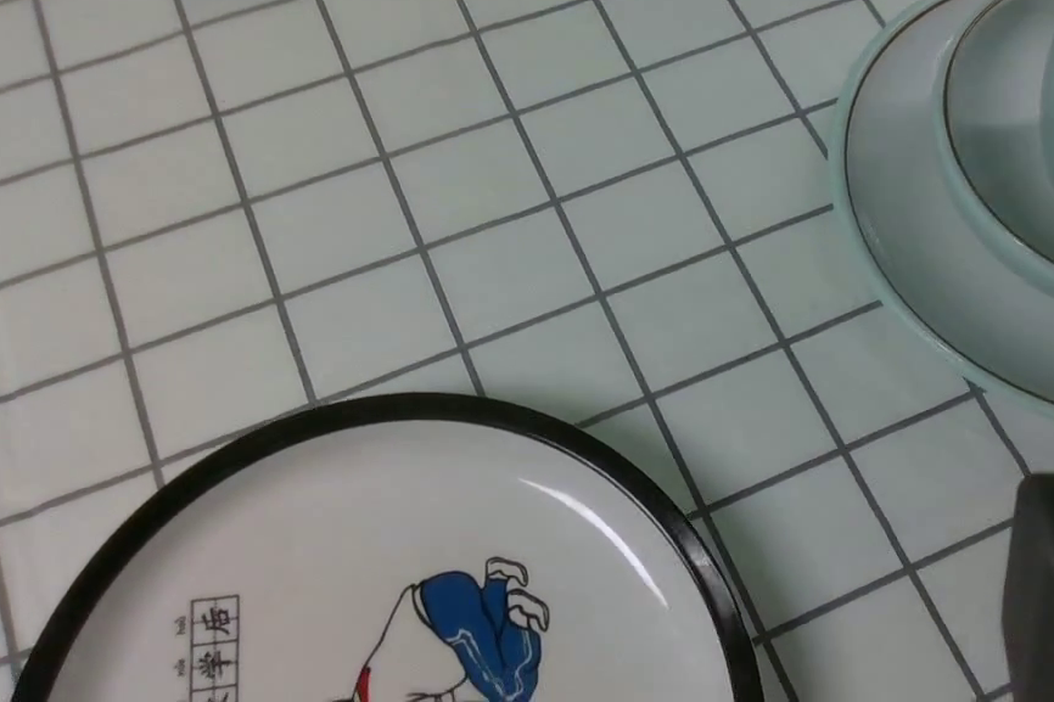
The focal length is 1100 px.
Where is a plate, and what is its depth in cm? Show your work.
Location: (415, 548)
Endpoints: (101, 548), (704, 548)
Size in the image = 704 - 101 = 603 px
True size ≈ 15.9 cm
Distance = focal length * true size / size in the image = 1100 * 15.9 / 603 = 29.0 cm
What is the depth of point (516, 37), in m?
0.40
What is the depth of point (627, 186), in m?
0.38
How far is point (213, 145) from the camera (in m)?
0.38
